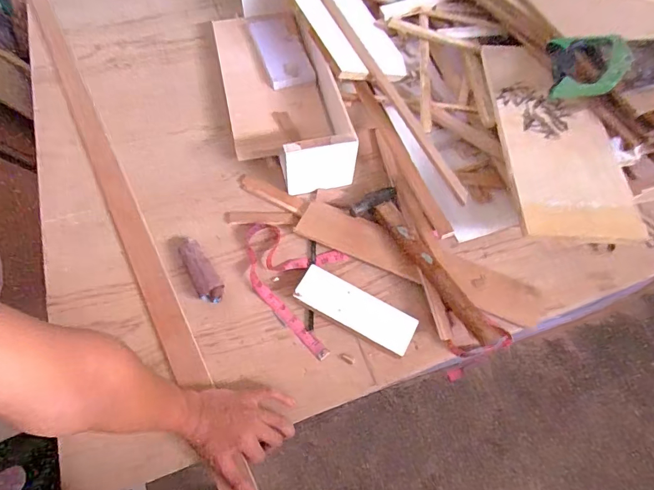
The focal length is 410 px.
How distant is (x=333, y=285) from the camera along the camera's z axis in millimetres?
652

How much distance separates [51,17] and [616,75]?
117.8 cm

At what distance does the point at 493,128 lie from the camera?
72.4 centimetres

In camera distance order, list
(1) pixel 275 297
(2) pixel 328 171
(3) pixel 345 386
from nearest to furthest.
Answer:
1. (3) pixel 345 386
2. (1) pixel 275 297
3. (2) pixel 328 171

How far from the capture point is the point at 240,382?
1.933ft

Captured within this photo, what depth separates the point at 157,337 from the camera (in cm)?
63.1

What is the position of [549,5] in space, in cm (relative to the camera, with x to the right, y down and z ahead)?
(43.1, -46.5, 80.2)

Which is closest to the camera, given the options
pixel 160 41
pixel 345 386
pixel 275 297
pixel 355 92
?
pixel 345 386

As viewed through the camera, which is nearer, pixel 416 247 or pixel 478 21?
pixel 416 247

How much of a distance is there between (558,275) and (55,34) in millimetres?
1163

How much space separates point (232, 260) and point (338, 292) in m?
0.187

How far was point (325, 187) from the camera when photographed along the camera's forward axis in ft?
2.493

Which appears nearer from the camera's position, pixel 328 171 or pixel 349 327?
pixel 349 327

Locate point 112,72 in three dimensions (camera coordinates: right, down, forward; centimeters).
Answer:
(-47.5, -38.3, 91.9)

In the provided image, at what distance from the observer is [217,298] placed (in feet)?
2.101

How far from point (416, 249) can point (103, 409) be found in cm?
49.3

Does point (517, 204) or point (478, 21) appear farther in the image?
point (478, 21)

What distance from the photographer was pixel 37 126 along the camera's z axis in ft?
2.614

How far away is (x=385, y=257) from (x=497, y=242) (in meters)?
0.195

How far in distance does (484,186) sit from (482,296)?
207 millimetres

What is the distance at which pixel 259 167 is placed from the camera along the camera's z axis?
2.509 feet

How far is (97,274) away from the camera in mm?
671

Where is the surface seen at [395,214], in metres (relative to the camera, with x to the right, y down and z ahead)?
(0.116, -0.052, 0.702)
